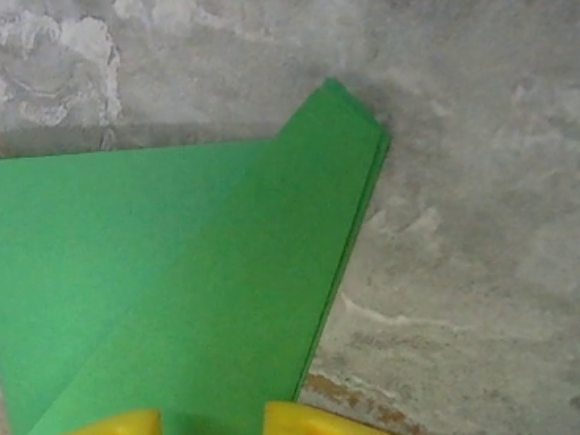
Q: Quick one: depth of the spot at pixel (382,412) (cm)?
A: 8.6 cm.
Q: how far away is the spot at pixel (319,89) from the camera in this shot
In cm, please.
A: 7.9 cm.
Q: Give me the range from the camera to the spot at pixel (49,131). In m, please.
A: 0.109 m.
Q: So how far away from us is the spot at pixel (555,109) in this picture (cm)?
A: 6.7 cm.
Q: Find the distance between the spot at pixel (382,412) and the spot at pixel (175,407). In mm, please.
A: 34 mm.
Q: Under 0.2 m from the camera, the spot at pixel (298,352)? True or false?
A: True.
